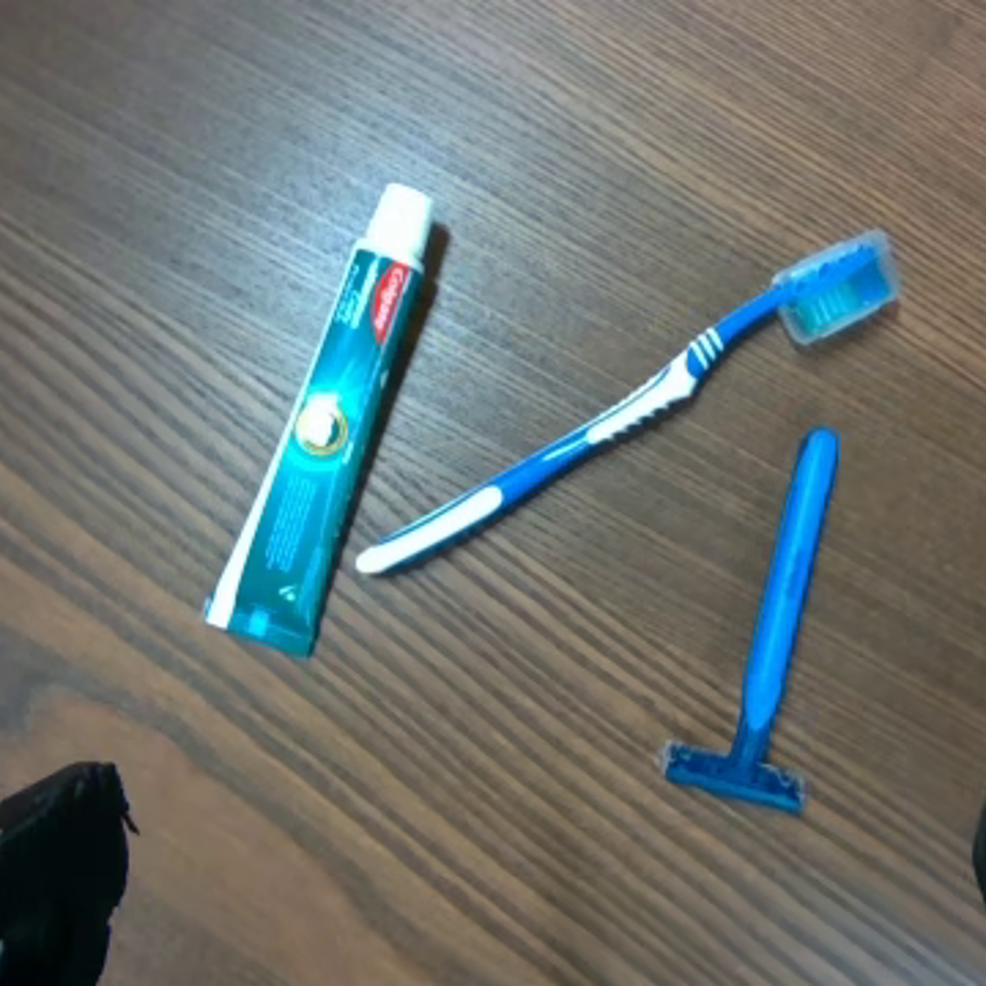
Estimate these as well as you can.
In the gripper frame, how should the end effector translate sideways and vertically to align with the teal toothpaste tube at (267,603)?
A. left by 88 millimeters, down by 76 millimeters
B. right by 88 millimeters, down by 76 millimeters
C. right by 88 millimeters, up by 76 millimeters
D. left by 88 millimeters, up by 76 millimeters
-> A. left by 88 millimeters, down by 76 millimeters
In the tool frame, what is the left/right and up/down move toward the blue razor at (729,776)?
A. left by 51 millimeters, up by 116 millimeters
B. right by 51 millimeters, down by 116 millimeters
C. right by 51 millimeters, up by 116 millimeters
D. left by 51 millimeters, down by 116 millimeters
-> B. right by 51 millimeters, down by 116 millimeters
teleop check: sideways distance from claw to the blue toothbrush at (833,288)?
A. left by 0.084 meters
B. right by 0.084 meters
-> B. right by 0.084 meters
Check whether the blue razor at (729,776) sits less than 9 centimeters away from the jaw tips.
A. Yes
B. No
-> B. No
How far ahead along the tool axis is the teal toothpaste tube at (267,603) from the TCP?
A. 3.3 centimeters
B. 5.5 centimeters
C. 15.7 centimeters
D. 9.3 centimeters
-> C. 15.7 centimeters
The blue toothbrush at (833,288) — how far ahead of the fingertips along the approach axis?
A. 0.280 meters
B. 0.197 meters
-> B. 0.197 meters
